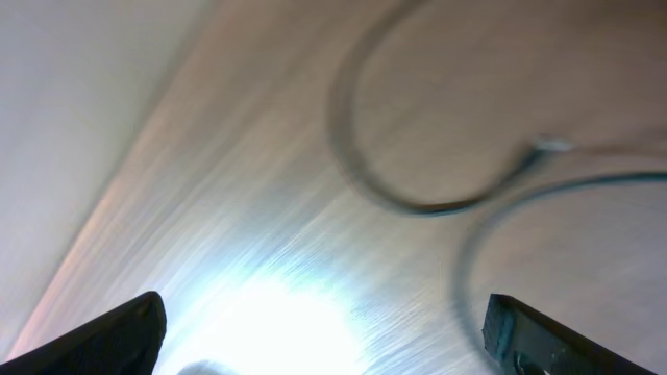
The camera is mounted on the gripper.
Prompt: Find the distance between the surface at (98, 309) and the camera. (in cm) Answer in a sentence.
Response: Relative to the camera, the surface at (98, 309) sits at a depth of 47.1cm.

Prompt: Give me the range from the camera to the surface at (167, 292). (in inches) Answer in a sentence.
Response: In camera coordinates, the surface at (167, 292) has a depth of 16.2in.

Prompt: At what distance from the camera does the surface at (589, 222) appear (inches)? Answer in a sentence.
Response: The depth of the surface at (589, 222) is 9.2in.

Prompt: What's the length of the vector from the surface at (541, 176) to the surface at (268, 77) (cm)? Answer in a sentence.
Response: Between the surface at (541, 176) and the surface at (268, 77), the distance is 25.4cm.

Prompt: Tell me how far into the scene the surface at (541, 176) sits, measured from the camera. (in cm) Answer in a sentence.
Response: Relative to the camera, the surface at (541, 176) sits at a depth of 24.4cm.

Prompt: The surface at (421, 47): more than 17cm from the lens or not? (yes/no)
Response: yes

